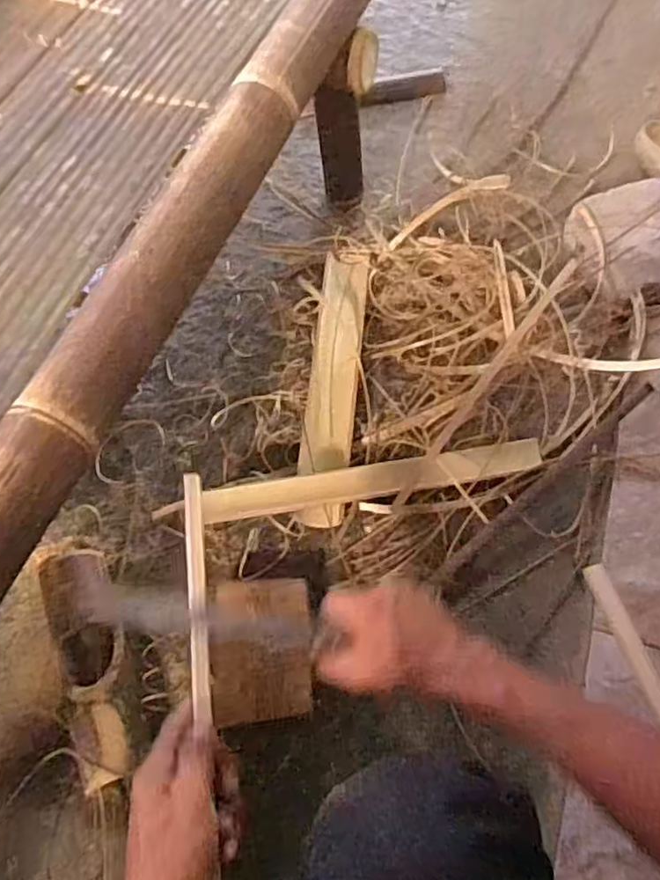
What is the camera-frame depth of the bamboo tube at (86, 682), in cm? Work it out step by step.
Edge pixels: (69, 544), (115, 784)
Real size across the view ≈ 30.2 cm
Size in the image = √((115 - 69)² + (784 - 544)²) = 244 px
Focal length ≈ 670 px
Distance = focal length × real size / size in the image = 670 × 30.2 / 244 = 82.9 cm
